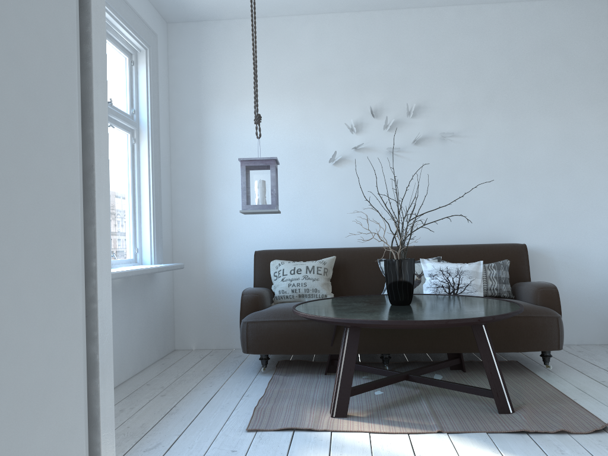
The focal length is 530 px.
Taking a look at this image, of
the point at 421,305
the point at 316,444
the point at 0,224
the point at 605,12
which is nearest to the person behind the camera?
the point at 0,224

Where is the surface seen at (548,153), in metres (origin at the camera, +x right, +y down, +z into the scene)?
(1.99, -0.68, 4.28)

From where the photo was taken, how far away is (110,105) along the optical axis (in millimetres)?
3513

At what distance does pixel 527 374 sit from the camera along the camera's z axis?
3338 mm

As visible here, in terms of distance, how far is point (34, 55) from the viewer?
57cm

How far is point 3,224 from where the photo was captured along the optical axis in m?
0.51

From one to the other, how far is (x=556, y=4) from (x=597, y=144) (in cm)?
119

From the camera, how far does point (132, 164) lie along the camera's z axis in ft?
12.6

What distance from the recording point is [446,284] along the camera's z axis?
3.75m

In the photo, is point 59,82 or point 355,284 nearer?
point 59,82

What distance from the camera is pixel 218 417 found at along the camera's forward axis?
2.69m

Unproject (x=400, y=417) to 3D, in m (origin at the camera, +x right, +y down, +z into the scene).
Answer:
(0.48, 0.89, 2.60)

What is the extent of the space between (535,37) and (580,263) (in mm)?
1878

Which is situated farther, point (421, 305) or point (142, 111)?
point (142, 111)

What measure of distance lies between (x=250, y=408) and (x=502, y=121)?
3.06 meters

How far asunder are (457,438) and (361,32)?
3346mm

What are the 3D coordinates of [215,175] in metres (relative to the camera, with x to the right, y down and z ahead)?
(-0.75, -0.53, 4.49)

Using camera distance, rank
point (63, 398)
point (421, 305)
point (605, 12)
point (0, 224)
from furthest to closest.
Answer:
1. point (605, 12)
2. point (421, 305)
3. point (63, 398)
4. point (0, 224)

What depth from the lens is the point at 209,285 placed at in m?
4.49

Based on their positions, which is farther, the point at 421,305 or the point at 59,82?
the point at 421,305

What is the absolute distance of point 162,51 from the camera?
174 inches

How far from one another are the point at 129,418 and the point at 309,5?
3.36m

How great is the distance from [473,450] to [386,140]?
2.79 m
